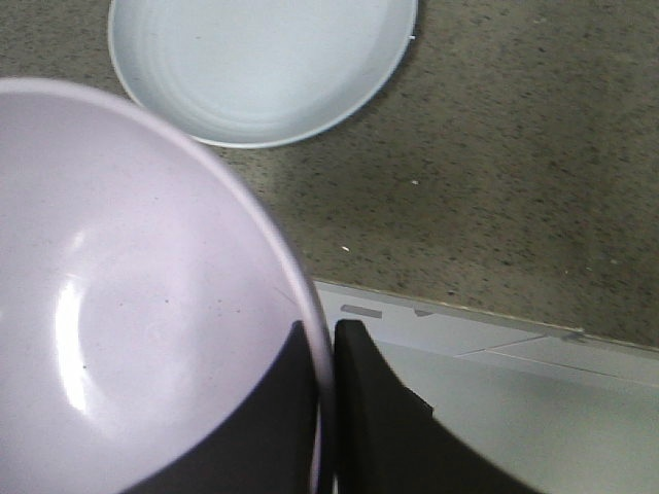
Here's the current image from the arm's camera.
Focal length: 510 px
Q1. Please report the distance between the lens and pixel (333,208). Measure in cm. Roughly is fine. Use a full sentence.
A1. Measured from the camera, pixel (333,208) is 35 centimeters away.

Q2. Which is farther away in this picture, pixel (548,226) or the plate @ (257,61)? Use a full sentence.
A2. Between pixel (548,226) and the plate @ (257,61), the greater distance from the camera belongs to the plate @ (257,61).

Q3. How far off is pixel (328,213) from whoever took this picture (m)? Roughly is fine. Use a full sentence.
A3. In camera coordinates, pixel (328,213) has a depth of 0.35 meters.

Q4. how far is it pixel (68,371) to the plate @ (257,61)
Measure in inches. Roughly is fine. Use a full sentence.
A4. Measured point to point, pixel (68,371) and the plate @ (257,61) are 11 inches apart.

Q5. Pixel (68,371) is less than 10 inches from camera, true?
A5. yes

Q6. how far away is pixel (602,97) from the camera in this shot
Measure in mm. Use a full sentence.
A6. Pixel (602,97) appears at a camera distance of 352 millimeters.

